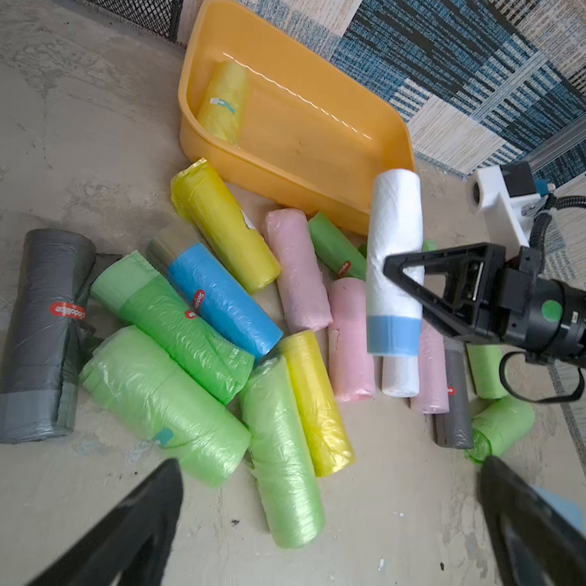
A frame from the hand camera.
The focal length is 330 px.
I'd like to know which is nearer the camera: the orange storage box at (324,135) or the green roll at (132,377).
The green roll is closest.
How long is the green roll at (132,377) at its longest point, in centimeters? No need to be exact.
Around 13 centimeters long.
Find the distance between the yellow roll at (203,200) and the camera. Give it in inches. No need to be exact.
It's roughly 13 inches from the lens.
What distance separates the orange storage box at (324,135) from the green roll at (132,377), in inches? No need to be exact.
Just about 17 inches.
